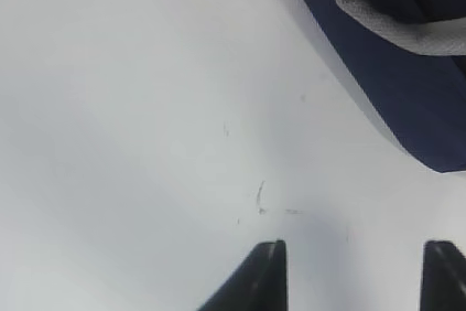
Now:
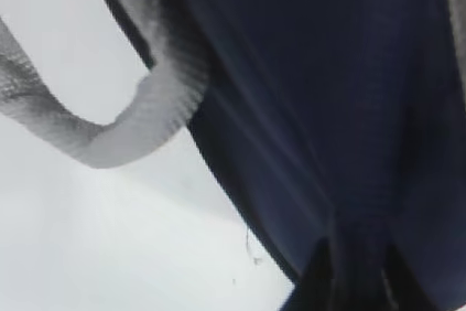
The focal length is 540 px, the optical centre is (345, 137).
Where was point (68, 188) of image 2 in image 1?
[141, 111]
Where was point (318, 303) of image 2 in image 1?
on the gripper
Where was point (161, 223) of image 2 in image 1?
[206, 165]
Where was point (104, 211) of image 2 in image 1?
[163, 140]
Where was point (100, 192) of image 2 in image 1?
[166, 124]
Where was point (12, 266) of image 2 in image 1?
[67, 160]
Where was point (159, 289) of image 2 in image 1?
[185, 218]
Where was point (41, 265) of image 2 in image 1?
[93, 167]
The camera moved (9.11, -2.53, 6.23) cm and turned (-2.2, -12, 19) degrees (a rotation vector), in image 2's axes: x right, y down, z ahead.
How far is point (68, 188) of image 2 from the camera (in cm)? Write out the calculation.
In image 1: (141, 111)
Lens distortion: small
With the camera's turn undone = (141, 111) rotated by (2.2, 12, -19) degrees = (260, 139)
Shift in x = 260 - 68 = 192 px
Pixels from centre = 260 - 345 = -85 px
Depth = (focal length * move right - pixels from centre * move ahead) / shift = (540 * 9.11 - (-85) * 6.23) / 192 = (4919.4 - (-529.55)) / 192 = 5448.95 / 192 = 28.4 cm
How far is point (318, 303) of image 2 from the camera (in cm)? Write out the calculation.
In image 1: it moves with the camera, so can't triangulate
Depth: about 8.8 cm
